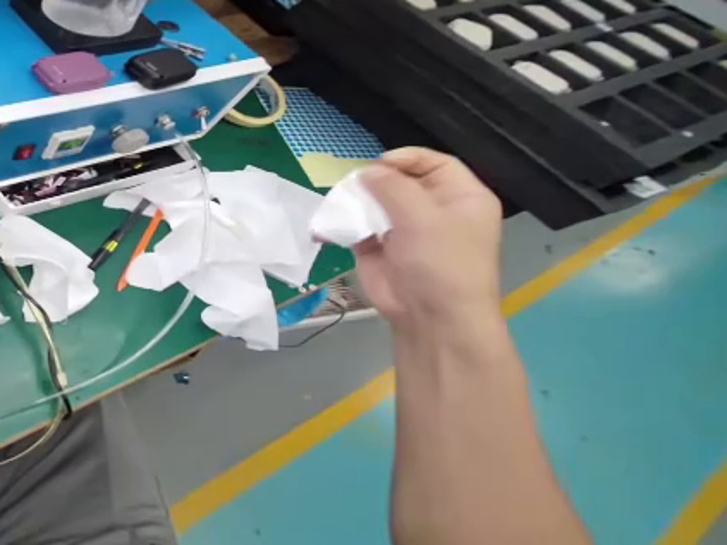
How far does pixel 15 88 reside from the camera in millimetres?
303

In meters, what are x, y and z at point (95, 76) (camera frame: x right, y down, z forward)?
(-0.142, -0.167, 0.335)

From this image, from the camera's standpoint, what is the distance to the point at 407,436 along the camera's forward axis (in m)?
0.421

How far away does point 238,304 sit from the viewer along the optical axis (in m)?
0.473

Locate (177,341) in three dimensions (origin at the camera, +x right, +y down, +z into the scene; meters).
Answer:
(-0.114, 0.071, 0.427)

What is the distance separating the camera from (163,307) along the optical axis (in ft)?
1.474

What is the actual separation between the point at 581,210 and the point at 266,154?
0.242 meters

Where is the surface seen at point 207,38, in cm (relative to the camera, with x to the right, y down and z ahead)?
(-9.3, -23.7, 43.9)

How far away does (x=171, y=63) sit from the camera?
379 millimetres

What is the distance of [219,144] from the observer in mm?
601

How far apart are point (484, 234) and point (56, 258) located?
0.250m

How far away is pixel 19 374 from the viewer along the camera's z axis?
0.349 meters

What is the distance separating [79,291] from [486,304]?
0.231 meters

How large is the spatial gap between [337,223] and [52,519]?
415mm

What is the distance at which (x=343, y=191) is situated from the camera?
0.397m

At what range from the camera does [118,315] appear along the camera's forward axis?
0.419 metres
